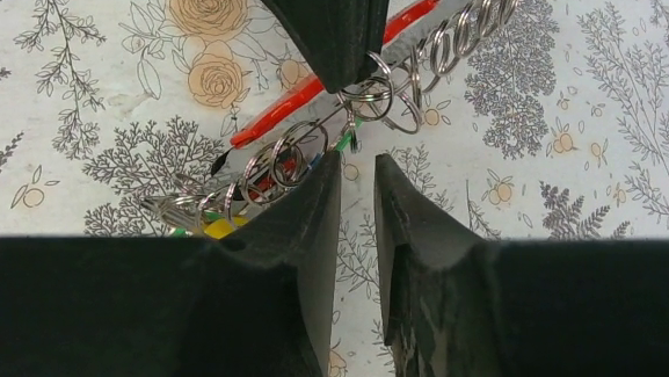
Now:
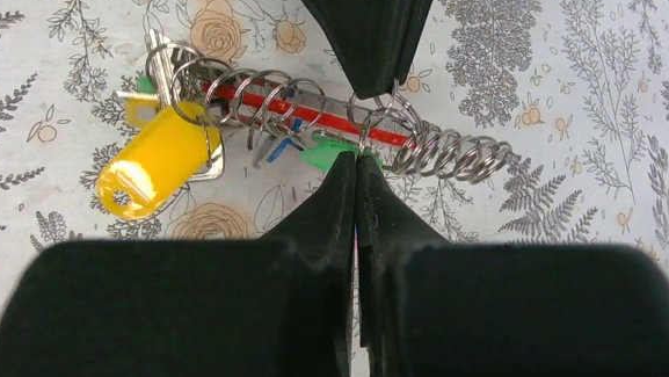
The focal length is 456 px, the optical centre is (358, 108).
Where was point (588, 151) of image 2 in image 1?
[630, 177]
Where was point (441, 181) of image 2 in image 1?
[472, 221]
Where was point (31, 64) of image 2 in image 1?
[17, 123]
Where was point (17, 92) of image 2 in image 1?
[2, 154]
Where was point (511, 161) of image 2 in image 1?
[548, 194]
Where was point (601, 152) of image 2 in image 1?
[644, 177]
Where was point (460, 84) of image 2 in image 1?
[482, 113]
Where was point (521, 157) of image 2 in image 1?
[557, 188]
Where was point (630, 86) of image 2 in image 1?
[665, 103]
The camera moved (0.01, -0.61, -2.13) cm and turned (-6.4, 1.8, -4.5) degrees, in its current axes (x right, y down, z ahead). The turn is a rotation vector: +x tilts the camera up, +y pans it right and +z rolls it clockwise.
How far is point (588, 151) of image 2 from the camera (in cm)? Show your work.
Same point in image 1: (630, 177)
Lens distortion: small
Corrected for the turn = (630, 177) rotated by (6.4, -1.8, 4.5) degrees = (604, 145)
Disparity in x = 604 - 588 = 16 px
Pixels from centre = 604 - 358 = 246 px
Depth = (focal length · move right - pixels from centre · move ahead) / disparity = (456 · 0.01 - 246 · (-2.13)) / 16 = (4.56 - (-523.98)) / 16 = 528.54 / 16 = 33.0 cm
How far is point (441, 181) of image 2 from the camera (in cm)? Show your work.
Same point in image 1: (472, 221)
Lens distortion: small
Corrected for the turn = (472, 221) rotated by (6.4, -1.8, 4.5) degrees = (448, 175)
Disparity in x = 448 - 441 = 7 px, too small to triangulate
Estimated depth ≈ 27.7 cm
